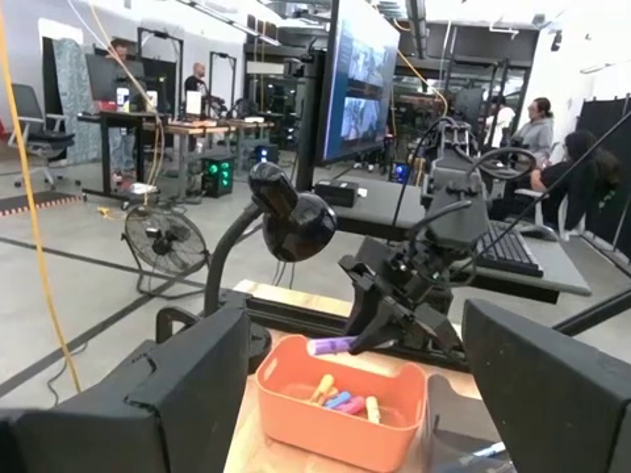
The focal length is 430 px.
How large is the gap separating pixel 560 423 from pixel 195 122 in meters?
5.310

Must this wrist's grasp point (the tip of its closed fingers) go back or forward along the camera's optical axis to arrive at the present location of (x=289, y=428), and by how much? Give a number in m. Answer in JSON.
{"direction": "forward", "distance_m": 0.397}

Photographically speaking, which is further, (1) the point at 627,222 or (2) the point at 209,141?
(2) the point at 209,141

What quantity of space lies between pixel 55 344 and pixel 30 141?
167.37 inches

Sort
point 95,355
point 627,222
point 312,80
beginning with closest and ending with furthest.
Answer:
point 312,80 → point 95,355 → point 627,222

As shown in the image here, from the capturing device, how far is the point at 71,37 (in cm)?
538.0

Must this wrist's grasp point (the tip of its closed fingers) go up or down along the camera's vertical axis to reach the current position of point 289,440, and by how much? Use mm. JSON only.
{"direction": "down", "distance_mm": 230}

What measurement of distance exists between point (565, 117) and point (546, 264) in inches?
223.20

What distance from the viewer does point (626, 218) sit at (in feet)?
12.931

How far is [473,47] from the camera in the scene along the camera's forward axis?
19.358 feet

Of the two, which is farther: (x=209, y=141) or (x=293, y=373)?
(x=209, y=141)

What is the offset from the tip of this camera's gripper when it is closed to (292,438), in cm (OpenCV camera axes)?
(-3.8, 22.4, 40.2)

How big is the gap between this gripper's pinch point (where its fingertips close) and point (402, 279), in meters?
0.427

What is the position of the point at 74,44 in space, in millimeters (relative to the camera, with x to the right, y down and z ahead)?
(-2978, -2375, 5213)

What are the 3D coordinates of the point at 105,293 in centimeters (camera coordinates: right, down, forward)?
(-138.7, 37.9, 279.1)

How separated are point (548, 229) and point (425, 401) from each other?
1.159m

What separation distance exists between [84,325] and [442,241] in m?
2.456

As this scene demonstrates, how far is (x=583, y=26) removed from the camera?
5495 mm

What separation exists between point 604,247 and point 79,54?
6475 mm

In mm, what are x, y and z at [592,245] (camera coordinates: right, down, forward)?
(3056, 96, 4678)

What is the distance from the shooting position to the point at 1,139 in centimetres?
576.8

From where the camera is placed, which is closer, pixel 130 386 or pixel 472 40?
pixel 130 386

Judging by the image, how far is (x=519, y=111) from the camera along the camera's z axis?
582.2 centimetres

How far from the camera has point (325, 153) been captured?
3.775 feet

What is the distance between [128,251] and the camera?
353.7 cm

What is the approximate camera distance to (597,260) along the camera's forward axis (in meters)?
4.329

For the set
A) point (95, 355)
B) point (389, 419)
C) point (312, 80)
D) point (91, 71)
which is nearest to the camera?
point (389, 419)
